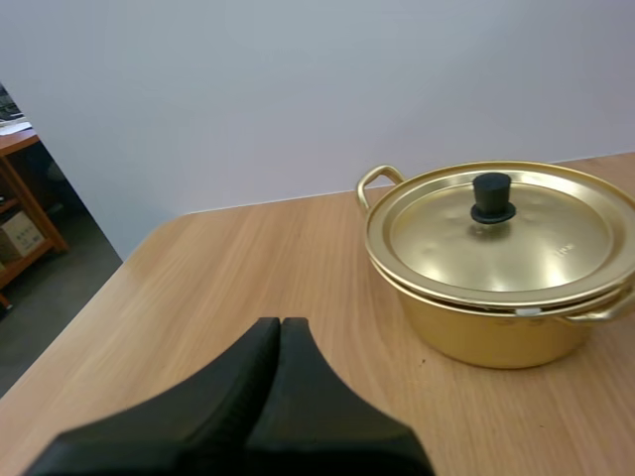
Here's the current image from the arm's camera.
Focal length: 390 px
the point at (400, 248) camera range (m): 0.254
the point at (43, 42) observed depth (m): 0.437
the point at (376, 163) distance from viewpoint (m): 0.477
front-most of the point at (11, 339), the point at (350, 61): point at (350, 61)
distance the point at (43, 42) to the point at (47, 19) (m): 0.028
the point at (47, 19) camera range (m): 0.422
Euclidean distance the point at (469, 253) to the point at (400, 248) (m): 0.044
line length the point at (350, 61) to the point at (11, 339) (m): 1.909
